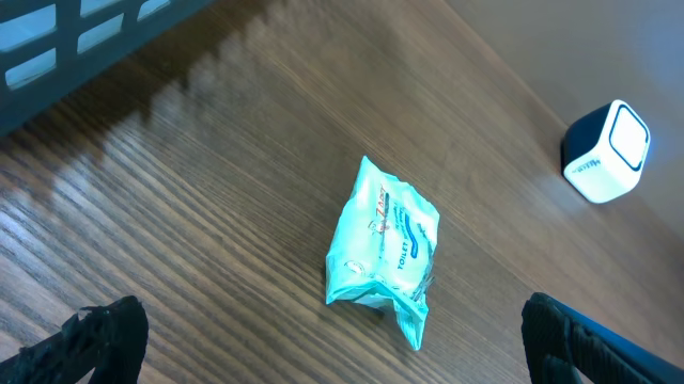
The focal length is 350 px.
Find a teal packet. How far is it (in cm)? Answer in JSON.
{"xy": [378, 259], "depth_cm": 21.1}
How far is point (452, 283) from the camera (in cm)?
28.4
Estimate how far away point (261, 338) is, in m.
0.19
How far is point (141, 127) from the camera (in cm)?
20.0
